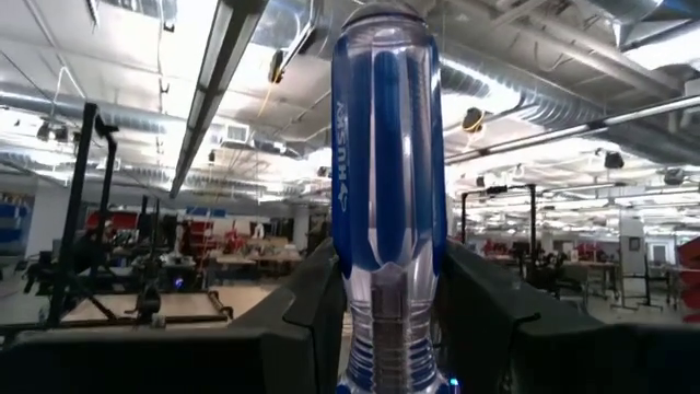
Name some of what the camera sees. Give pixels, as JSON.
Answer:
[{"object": "clear blue handle", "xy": [385, 142]}]

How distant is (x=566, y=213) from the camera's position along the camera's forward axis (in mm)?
5091

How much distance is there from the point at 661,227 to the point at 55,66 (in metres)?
7.71

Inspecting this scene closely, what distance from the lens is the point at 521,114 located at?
358.7 cm

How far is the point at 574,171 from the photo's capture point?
5.15m

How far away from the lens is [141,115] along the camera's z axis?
14.836 feet

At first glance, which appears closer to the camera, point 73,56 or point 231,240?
point 73,56

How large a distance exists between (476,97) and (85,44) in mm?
3939

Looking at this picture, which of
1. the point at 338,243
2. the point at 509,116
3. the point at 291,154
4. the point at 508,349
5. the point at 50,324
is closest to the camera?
the point at 508,349

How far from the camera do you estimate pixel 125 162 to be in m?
5.17

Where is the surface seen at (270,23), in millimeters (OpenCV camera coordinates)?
(-545, -1199, 2477)

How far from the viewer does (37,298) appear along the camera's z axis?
2.15 meters

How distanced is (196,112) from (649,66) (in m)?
3.52

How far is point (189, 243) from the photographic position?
15.065ft

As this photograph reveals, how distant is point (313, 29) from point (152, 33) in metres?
1.85

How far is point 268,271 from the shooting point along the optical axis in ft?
14.97

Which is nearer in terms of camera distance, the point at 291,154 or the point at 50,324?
the point at 50,324

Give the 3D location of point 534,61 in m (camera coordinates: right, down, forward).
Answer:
(1.765, -1.255, 3.334)
